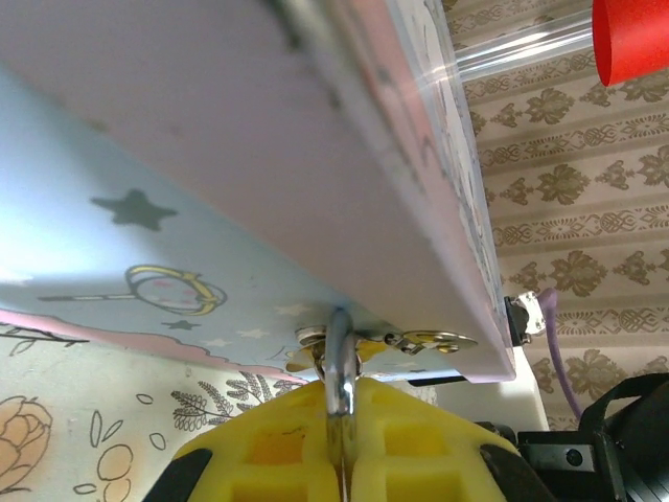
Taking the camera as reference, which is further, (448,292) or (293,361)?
(293,361)

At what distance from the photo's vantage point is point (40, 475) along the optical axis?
80 millimetres

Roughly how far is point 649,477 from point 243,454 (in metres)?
0.203

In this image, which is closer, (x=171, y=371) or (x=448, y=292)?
(x=448, y=292)

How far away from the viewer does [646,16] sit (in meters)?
0.324

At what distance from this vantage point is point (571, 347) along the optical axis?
0.564 m

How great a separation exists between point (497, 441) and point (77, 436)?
8.5 cm

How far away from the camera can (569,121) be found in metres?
0.645

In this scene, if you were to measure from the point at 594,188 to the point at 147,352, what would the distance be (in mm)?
674

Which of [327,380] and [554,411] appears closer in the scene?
[327,380]

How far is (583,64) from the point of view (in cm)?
65.8

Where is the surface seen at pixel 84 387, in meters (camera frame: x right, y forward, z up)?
(-0.056, 0.090, -0.030)

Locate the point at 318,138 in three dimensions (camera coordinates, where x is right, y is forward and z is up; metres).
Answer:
(-0.002, 0.039, 0.011)

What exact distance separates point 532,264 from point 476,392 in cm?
48.4

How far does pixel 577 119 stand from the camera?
641mm

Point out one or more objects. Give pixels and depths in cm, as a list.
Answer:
- tiny brass-gold padlock (337, 366): 6.8 cm
- small metal clasp (423, 337): 9.5 cm

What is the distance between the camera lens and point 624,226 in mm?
575

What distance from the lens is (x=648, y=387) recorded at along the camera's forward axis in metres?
0.200
